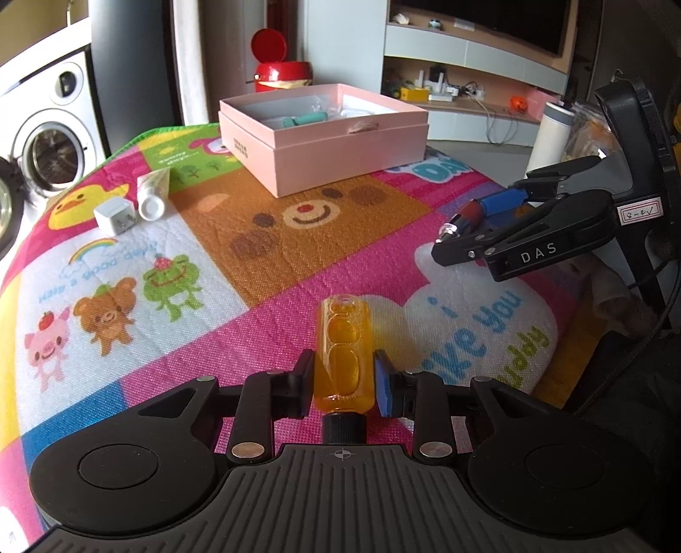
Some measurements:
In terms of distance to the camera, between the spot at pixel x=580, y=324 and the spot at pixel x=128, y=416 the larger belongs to the spot at pixel x=580, y=324.
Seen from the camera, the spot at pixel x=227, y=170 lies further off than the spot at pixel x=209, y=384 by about 25.4 cm.
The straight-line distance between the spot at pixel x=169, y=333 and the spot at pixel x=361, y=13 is 180.9 cm.
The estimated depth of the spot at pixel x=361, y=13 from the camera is 124.5 cm.
